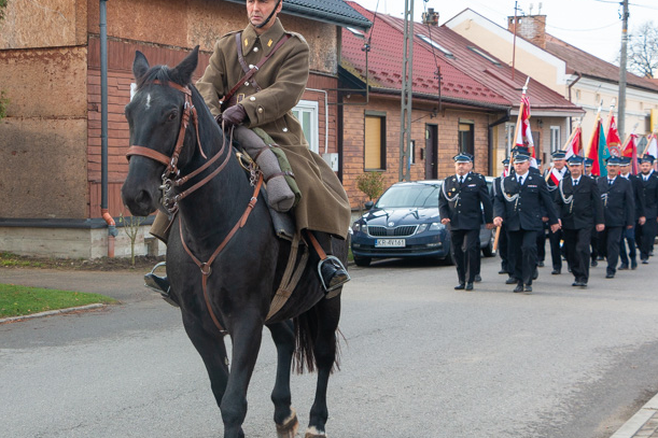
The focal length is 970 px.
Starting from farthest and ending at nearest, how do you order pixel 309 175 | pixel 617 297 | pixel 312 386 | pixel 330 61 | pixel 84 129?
pixel 330 61 → pixel 84 129 → pixel 617 297 → pixel 312 386 → pixel 309 175

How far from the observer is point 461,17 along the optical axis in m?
47.8

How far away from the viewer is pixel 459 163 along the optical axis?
1574cm

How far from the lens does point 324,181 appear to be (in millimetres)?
5921

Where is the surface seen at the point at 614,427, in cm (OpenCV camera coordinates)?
(192, 141, 663)

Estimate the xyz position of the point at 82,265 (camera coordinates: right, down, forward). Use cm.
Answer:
(-441, 83, 1732)

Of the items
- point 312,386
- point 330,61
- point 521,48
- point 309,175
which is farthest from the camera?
point 521,48

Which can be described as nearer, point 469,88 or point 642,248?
point 642,248

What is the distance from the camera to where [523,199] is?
15086mm

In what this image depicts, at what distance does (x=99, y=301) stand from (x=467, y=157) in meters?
6.34

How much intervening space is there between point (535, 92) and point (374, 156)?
17.0 metres

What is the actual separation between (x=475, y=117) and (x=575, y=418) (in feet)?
94.0

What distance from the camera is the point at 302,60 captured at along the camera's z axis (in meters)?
5.60

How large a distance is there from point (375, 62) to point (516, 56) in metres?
17.9

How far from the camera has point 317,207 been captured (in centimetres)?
556

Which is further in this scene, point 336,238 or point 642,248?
point 642,248

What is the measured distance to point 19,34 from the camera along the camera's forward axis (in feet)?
60.5

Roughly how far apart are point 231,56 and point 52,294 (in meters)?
8.41

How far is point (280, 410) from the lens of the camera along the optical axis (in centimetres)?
585

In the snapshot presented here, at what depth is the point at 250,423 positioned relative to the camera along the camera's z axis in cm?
643

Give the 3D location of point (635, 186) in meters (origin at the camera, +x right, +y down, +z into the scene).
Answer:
(6.58, -0.69, 21.14)

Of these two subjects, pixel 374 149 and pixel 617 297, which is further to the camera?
pixel 374 149

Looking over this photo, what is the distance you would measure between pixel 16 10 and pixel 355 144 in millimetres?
11170
